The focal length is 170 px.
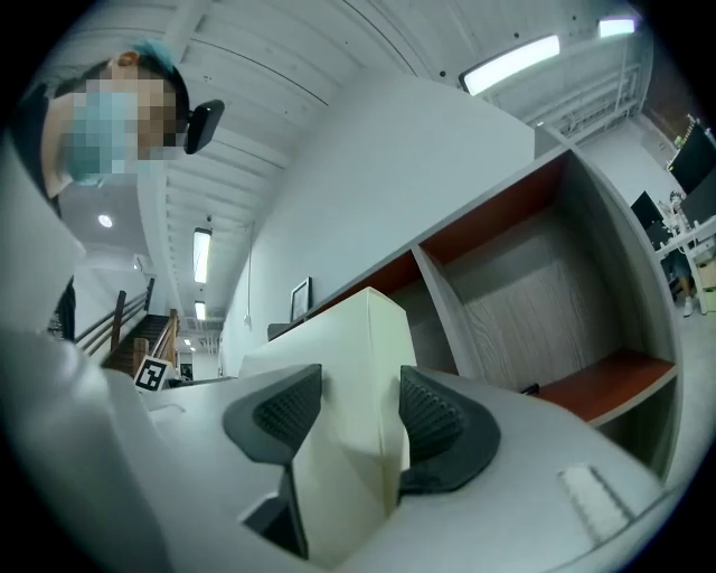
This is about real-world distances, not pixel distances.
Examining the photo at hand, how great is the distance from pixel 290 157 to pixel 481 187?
151.3cm

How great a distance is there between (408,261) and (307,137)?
60.47 inches

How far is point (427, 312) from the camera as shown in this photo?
0.330m

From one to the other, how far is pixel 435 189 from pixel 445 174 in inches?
1.82

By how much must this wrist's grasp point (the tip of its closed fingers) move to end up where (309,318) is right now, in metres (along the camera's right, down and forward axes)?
(-0.123, 0.034, 0.297)

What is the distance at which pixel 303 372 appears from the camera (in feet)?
0.275

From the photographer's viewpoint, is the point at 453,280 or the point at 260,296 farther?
the point at 260,296

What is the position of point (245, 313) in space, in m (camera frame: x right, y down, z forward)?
(-1.193, 0.315, 1.524)

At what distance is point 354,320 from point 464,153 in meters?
0.448

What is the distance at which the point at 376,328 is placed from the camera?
104 mm

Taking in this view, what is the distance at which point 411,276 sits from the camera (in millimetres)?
326

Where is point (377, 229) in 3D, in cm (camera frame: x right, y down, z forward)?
(4.4, -14.9, 45.7)

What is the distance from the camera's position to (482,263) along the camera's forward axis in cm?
26.7

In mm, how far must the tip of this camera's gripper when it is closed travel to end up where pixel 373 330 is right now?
28

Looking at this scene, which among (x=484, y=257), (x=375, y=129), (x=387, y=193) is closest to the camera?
(x=484, y=257)

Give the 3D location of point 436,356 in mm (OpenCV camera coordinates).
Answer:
(148, 144, 302)

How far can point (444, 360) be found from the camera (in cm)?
29.0

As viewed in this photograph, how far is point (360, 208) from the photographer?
51.8 cm

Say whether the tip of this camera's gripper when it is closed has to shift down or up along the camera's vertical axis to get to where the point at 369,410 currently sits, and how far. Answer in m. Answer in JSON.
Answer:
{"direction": "down", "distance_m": 0.019}

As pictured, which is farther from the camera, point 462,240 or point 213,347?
point 213,347

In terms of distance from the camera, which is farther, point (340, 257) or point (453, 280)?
point (340, 257)

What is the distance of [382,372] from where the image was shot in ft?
0.307

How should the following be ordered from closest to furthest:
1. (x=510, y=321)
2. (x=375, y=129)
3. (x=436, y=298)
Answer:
(x=436, y=298) → (x=510, y=321) → (x=375, y=129)

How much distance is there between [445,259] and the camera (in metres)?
0.290

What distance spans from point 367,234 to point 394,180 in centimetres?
17.5

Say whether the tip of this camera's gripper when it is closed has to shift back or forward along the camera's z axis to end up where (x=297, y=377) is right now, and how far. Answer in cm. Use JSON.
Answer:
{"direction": "back", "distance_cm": 3.0}

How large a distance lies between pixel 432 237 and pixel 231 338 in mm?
3137
